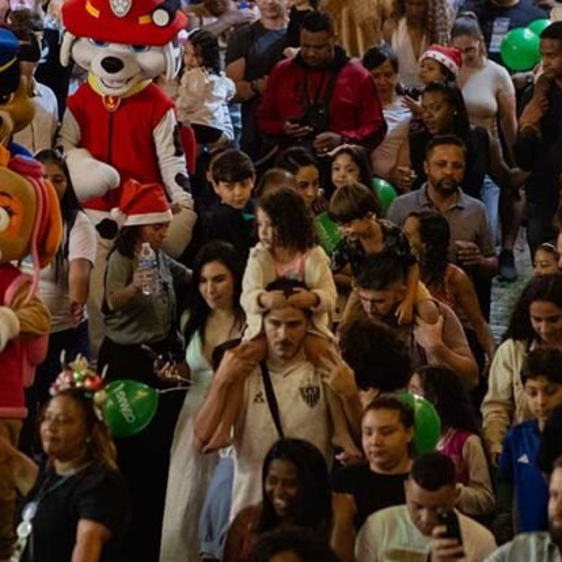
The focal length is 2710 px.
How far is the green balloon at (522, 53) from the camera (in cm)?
1514.1
